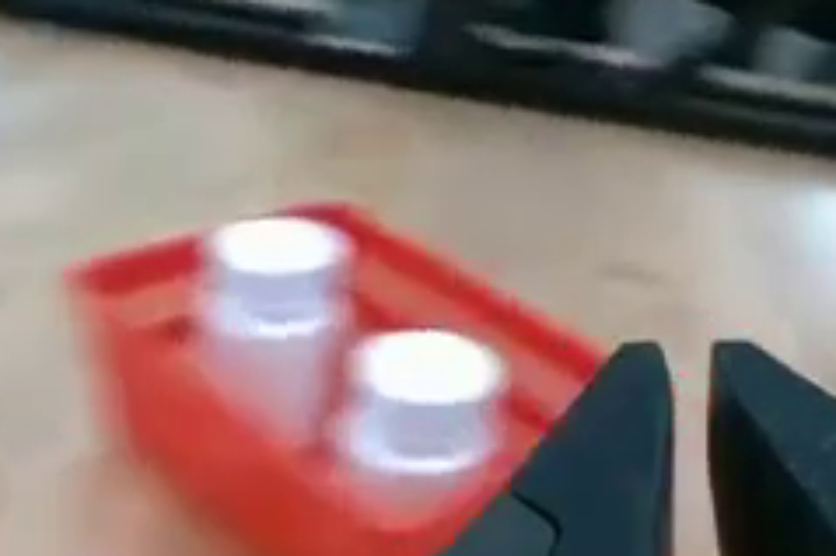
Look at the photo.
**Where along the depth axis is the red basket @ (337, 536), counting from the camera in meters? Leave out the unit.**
0.296

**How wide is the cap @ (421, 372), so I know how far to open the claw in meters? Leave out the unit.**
0.037

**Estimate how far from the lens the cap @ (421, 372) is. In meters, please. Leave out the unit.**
0.314

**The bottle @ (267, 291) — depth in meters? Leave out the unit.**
0.347

